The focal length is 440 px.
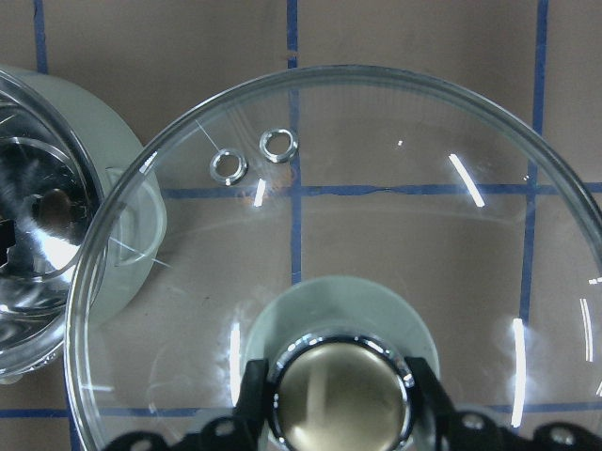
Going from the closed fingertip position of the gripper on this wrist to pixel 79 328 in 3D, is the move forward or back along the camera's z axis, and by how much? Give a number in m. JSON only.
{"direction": "forward", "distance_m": 0.034}

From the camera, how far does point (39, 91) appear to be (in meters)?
0.303

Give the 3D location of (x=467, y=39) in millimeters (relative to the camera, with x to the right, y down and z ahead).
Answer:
(156, -176, 413)

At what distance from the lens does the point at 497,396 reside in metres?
0.449

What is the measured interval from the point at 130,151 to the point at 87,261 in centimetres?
20.6

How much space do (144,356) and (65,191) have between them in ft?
0.552

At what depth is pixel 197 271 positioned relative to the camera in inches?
16.35

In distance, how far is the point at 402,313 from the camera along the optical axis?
6.25 inches

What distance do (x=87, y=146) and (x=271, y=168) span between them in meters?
0.151

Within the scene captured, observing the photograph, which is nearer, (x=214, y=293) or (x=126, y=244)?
(x=126, y=244)

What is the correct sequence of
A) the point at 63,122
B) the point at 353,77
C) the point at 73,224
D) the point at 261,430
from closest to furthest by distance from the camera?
the point at 261,430 < the point at 353,77 < the point at 63,122 < the point at 73,224

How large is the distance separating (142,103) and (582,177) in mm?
437

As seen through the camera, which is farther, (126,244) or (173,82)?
(173,82)

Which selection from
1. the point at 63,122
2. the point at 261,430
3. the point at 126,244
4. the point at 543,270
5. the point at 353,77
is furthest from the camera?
the point at 543,270

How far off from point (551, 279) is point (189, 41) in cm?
42.7

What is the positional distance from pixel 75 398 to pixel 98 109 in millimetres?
268

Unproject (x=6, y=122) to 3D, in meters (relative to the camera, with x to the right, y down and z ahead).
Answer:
(-0.256, -0.089, 0.374)

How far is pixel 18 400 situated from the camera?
18.29 inches

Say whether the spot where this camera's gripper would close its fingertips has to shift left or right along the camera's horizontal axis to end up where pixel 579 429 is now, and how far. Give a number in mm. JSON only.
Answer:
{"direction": "right", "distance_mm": 53}

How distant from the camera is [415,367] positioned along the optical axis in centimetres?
14.3

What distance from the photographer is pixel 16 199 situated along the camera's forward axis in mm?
397

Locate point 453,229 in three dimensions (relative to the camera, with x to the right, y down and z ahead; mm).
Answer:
(151, 4, 437)

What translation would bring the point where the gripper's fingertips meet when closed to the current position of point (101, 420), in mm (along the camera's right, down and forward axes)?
(-101, 29, 32)

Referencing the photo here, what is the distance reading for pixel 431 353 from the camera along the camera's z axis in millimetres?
156

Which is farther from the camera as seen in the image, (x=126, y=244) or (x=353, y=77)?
(x=126, y=244)

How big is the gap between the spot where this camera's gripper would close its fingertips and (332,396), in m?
0.028

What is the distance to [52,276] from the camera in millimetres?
403
